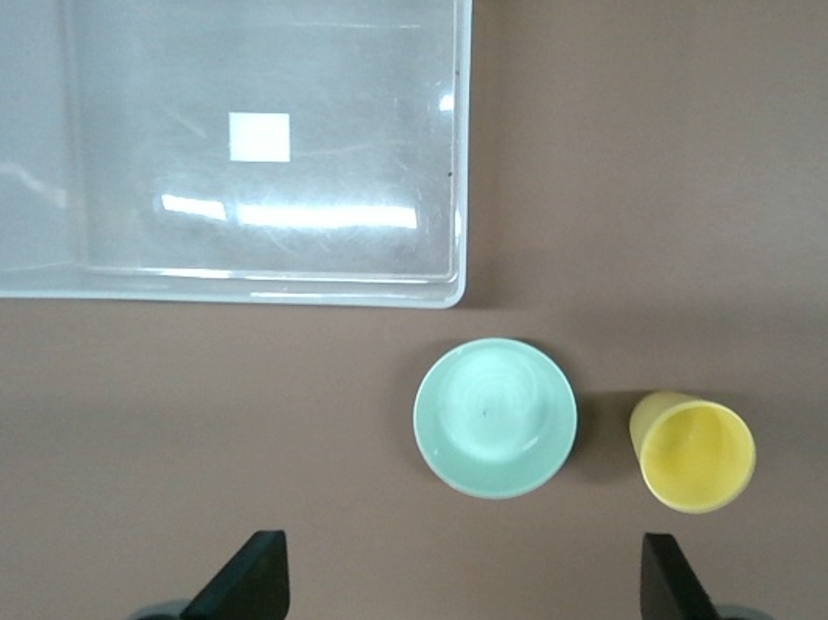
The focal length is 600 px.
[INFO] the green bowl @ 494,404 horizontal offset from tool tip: right: 0.4 cm
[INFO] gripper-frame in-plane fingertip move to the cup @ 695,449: right: 15.7 cm; down: 4.7 cm
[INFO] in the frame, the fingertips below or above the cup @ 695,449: below
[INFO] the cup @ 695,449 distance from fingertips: 33.5 cm
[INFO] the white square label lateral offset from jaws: left: 17.7 cm
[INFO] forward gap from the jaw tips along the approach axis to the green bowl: 32.2 cm
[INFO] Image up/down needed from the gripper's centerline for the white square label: up
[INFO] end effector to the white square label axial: 31.1 cm
